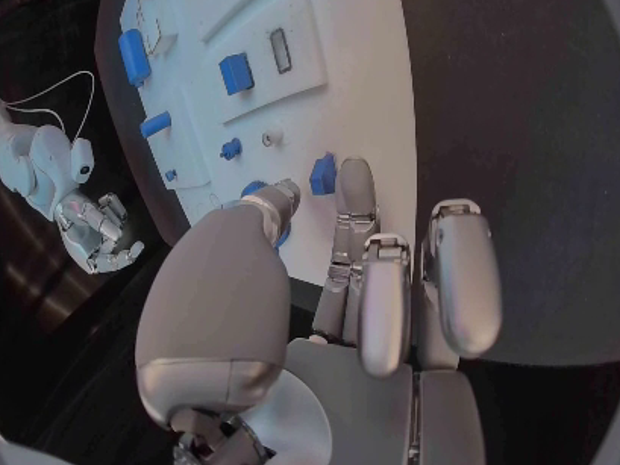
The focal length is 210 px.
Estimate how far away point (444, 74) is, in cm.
8.9
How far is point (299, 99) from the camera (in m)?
0.14
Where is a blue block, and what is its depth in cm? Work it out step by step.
Location: (235, 70)
Opposite edges: (231, 57), (241, 90)
Size in the image = √((241 - 231)² + (90 - 57)²) = 34 px
True size ≈ 2.2 cm
Distance = focal length · true size / size in the image = 210 · 2.2 / 34 = 13.6 cm
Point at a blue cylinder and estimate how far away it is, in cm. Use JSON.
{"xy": [162, 120], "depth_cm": 21.0}
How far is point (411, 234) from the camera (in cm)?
14.5
